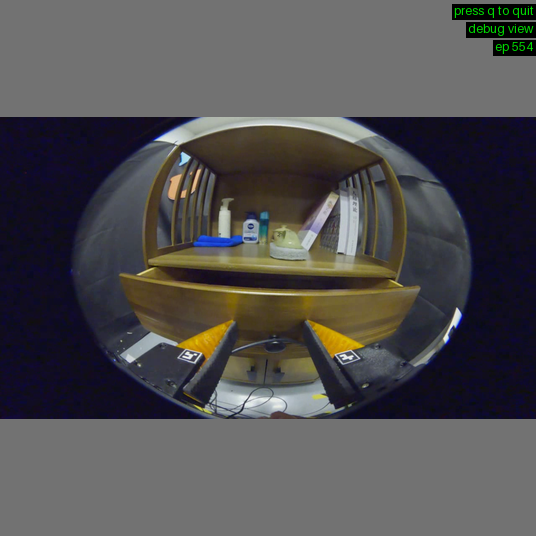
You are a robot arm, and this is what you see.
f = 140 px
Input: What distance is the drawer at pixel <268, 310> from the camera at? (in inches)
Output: 5.3
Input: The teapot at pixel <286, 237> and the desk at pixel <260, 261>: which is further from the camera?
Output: teapot
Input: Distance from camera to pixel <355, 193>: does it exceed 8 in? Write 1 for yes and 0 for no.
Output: 1
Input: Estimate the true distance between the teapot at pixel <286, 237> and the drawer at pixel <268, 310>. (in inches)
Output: 7.1
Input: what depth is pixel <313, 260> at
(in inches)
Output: 10.0
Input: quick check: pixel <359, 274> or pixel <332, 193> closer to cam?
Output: pixel <359, 274>
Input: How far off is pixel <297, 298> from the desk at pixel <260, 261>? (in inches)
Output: 4.3
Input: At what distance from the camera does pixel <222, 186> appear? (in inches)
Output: 17.5
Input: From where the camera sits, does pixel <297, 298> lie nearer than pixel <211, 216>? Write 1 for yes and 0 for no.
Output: 1
